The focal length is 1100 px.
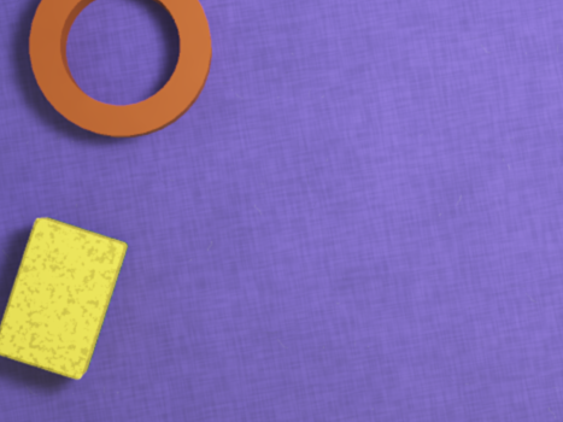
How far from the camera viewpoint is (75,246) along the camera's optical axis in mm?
686

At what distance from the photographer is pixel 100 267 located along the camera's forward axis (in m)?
0.687

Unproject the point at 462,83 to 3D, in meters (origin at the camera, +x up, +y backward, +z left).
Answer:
(0.084, -0.727, -0.119)

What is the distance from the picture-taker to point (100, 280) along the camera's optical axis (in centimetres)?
68.7

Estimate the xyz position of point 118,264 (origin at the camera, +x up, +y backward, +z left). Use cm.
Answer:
(-3.4, -69.5, 10.2)

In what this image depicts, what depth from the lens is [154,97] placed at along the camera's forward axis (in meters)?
0.697

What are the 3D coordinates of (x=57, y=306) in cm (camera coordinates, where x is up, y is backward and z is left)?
(-6.0, -68.6, 13.9)

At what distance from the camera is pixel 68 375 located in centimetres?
68.8

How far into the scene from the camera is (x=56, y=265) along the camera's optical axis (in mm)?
686

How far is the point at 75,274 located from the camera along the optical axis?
687 mm

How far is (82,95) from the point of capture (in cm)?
69.5

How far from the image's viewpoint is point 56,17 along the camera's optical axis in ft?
2.277
